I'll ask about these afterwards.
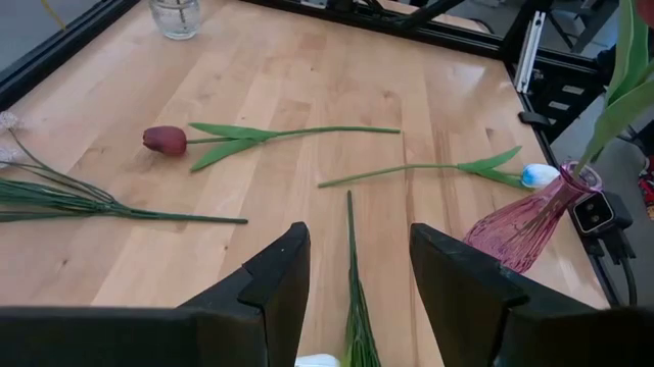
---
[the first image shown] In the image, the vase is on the right.
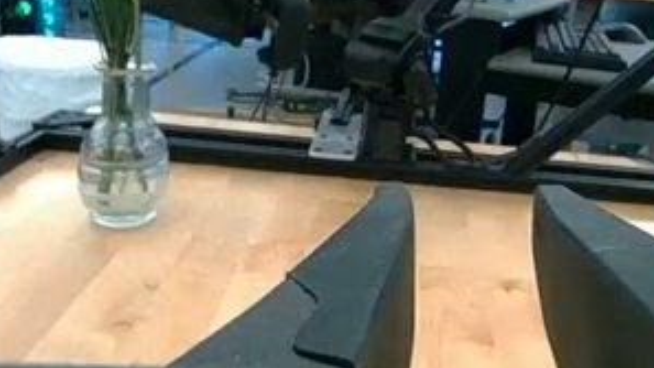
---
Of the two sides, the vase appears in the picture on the left.
